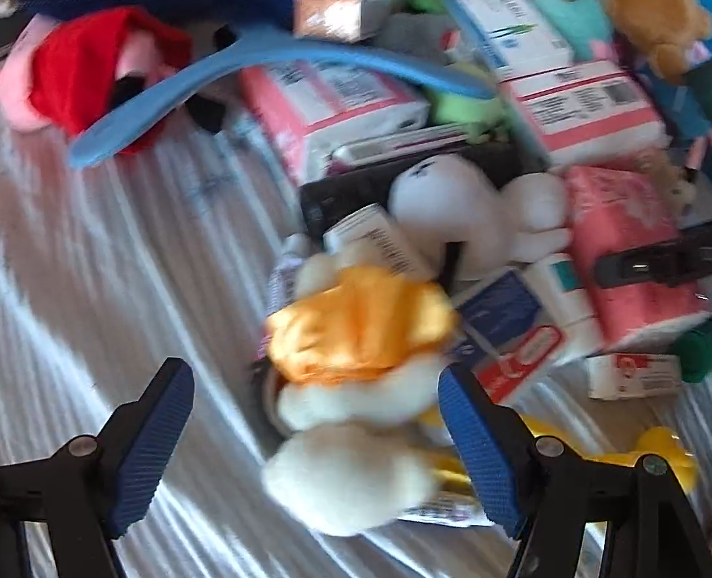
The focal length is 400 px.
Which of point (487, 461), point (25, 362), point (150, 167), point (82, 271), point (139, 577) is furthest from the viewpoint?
point (150, 167)

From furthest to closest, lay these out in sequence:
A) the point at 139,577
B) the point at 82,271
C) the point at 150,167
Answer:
the point at 150,167
the point at 82,271
the point at 139,577

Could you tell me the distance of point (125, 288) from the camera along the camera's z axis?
19.3 centimetres

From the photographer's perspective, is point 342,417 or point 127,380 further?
point 127,380

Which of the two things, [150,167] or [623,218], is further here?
[150,167]

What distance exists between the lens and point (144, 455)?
74mm

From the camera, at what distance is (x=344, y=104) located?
8.63 inches

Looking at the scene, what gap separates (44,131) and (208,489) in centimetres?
30.1

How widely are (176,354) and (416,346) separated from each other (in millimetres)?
117

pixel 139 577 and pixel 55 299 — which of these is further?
pixel 55 299

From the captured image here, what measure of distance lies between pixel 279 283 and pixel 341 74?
14.1 cm

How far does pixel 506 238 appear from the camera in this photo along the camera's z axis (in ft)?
0.643

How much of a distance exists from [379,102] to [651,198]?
0.652ft

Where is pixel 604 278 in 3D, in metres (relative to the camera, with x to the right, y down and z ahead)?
(0.133, -0.003, 0.185)

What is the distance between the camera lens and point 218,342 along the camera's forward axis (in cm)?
19.0

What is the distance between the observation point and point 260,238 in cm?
22.1

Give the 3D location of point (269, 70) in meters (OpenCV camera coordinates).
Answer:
(-0.054, -0.142, 0.230)

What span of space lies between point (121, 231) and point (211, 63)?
116 millimetres

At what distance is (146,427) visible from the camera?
0.253 feet

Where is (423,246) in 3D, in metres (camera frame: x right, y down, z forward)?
(0.032, -0.020, 0.187)

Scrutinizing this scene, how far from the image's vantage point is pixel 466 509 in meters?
0.158

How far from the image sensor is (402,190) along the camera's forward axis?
0.187 meters

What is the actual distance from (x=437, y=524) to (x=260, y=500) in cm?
8.0
